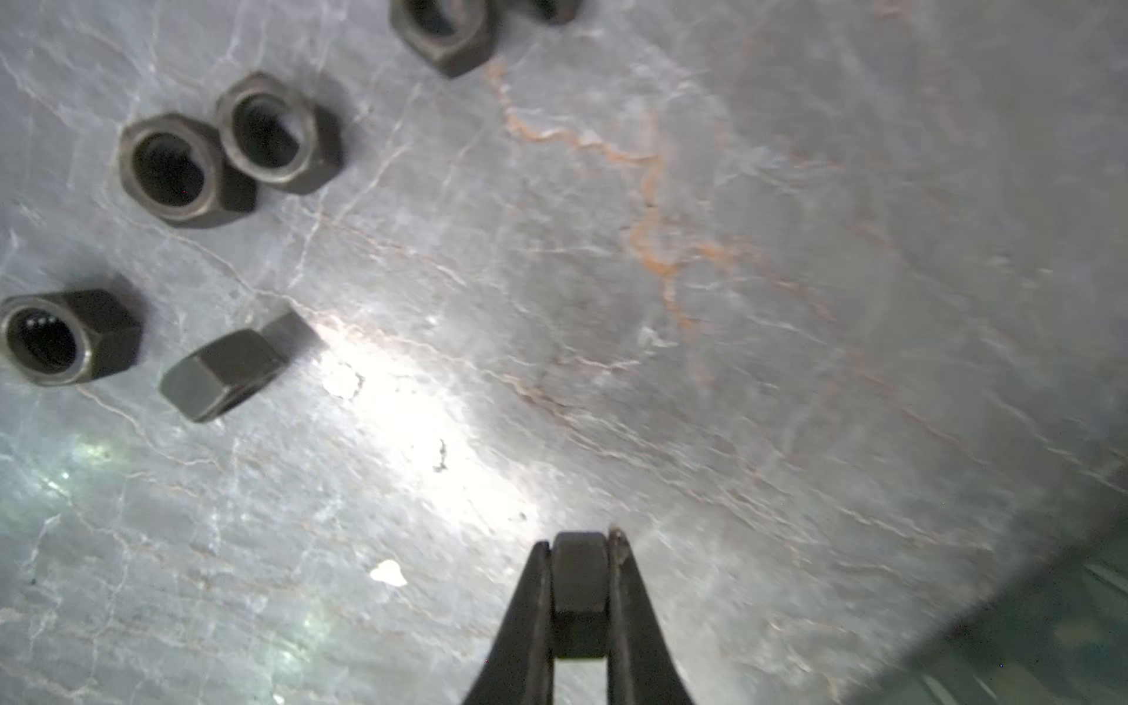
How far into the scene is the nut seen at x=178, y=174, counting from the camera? roughly 9.5cm
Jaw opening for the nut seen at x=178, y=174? roughly 2.2cm
